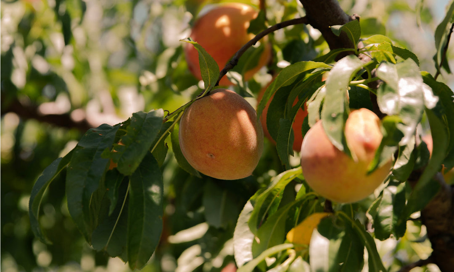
The breadth of the ripe peach at (339, 164) is about 7.2 centimeters.
In reality, the shaded leaf at (87, 174) is 2.9 centimeters wide.
